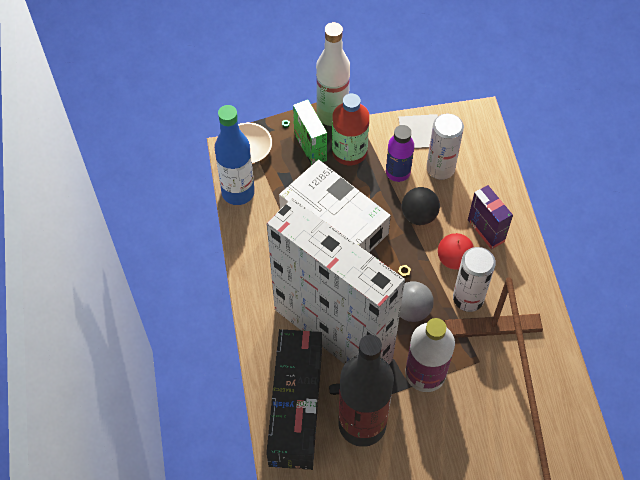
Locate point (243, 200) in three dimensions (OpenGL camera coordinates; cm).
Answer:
(-13.6, 7.0, -176.8)

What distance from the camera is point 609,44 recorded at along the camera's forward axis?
315.3 cm

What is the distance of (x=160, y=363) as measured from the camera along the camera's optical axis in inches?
102.66

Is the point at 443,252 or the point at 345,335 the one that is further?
the point at 443,252

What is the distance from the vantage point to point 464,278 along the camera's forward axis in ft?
5.193

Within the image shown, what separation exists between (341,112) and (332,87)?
0.066 m

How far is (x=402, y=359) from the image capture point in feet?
5.331

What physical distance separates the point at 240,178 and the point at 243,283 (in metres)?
0.180

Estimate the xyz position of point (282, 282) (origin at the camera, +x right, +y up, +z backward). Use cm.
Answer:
(-5.9, -6.6, -155.2)

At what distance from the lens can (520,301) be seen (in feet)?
5.509

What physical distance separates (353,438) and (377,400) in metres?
0.162

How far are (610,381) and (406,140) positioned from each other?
1191 mm

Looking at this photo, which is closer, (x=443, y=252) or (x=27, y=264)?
(x=27, y=264)

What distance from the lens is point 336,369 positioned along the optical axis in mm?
1618

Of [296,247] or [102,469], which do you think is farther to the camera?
[102,469]

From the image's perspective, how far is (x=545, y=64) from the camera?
3112 mm

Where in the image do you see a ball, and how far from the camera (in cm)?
(420, 206), 170.1 cm

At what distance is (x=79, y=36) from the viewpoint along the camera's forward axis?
10.413 feet

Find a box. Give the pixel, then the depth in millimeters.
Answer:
(490,217), 1671 millimeters
